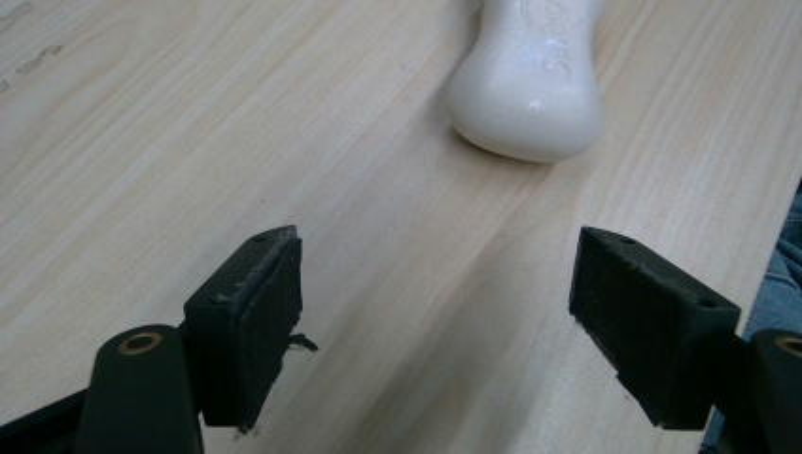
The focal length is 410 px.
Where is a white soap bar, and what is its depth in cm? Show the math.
Pixel: (524, 104)
Opposite edges: (455, 77), (595, 82)
Apparent span = sqrt((595 - 455)^2 + (82 - 77)^2) = 140 px
Real span ≈ 4.5 cm
Distance from the camera = focal length * real span / apparent span = 410 * 4.5 / 140 = 13.2 cm
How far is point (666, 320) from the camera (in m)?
0.070
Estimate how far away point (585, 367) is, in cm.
12.8
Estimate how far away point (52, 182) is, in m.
0.142
